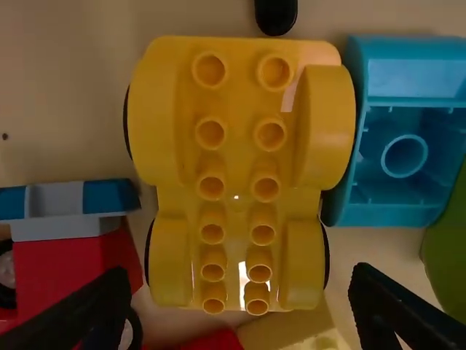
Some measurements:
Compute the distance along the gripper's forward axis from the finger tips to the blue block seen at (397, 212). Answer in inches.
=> The blue block seen at (397, 212): 0.3 inches.
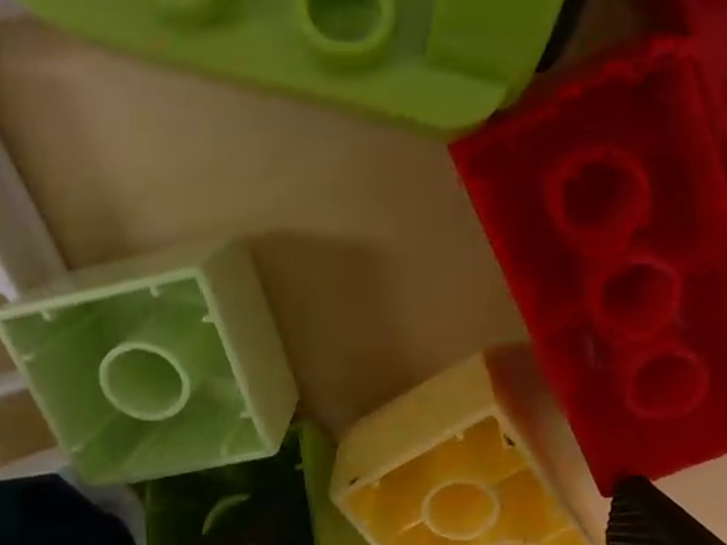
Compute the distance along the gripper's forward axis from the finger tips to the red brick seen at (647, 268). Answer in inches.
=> The red brick seen at (647, 268): 0.4 inches.
